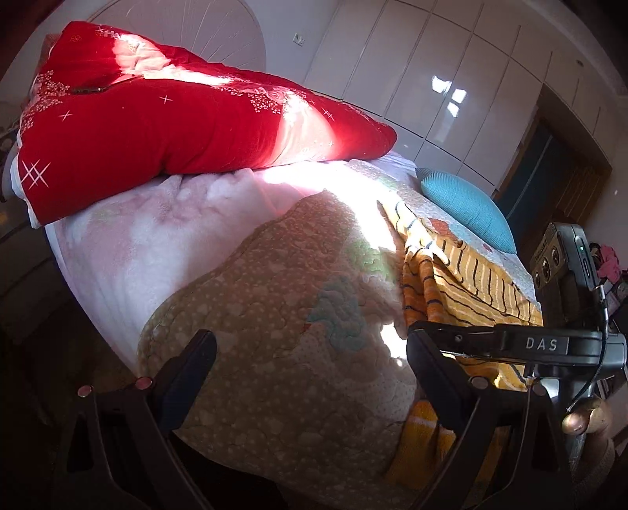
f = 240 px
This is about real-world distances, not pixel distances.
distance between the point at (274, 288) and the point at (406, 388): 14.7 cm
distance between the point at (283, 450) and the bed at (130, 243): 22.1 cm
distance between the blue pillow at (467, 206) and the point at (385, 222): 43.5 cm
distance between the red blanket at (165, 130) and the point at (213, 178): 13.5 cm
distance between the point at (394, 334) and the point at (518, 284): 60.9 cm
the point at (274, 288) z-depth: 21.3 cm
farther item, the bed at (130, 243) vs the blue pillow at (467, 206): the blue pillow
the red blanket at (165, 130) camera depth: 22.3 cm
